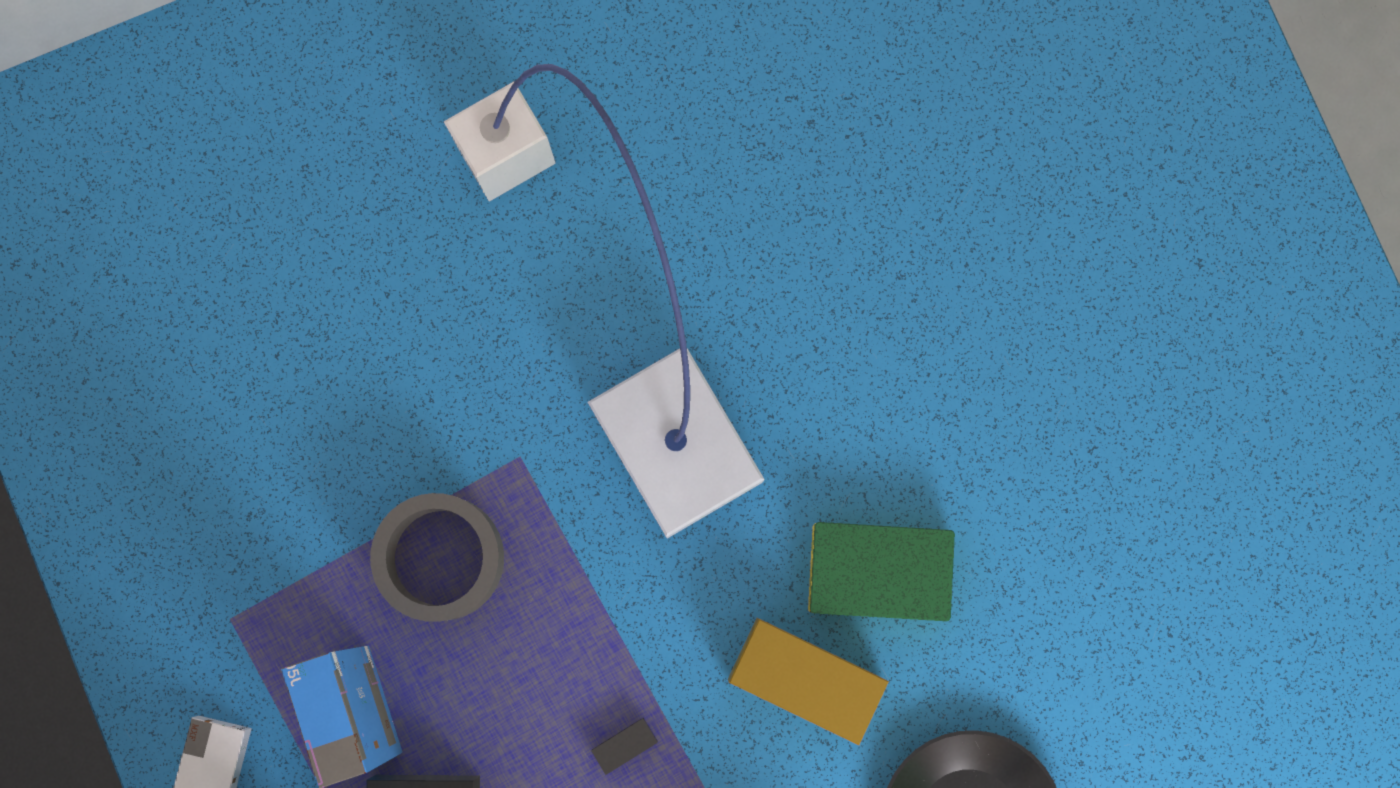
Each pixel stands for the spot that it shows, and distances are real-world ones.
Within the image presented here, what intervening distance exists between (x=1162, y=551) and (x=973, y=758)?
0.227 m

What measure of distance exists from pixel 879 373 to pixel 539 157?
0.325 meters

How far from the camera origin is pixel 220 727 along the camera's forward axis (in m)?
1.562

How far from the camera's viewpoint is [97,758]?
208.9cm

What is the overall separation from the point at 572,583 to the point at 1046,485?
391 mm

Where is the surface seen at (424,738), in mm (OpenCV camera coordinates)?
(-220, 275, 1584)

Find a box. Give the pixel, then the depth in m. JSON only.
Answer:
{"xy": [342, 714], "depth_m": 1.412}

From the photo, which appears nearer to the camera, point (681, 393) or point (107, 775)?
point (681, 393)

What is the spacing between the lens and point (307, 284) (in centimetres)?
162.0

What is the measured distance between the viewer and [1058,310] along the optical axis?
1.621 meters

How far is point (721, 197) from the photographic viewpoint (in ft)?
5.344

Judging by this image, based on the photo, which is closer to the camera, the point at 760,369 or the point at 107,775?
the point at 760,369

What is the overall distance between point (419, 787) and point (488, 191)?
47.3cm

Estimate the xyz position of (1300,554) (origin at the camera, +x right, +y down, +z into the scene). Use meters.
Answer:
(0.485, 0.130, 1.602)

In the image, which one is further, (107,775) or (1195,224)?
(107,775)

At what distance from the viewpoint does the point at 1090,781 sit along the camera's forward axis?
1584 mm

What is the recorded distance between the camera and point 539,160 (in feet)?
5.216

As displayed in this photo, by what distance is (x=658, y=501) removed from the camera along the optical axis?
155.2 centimetres
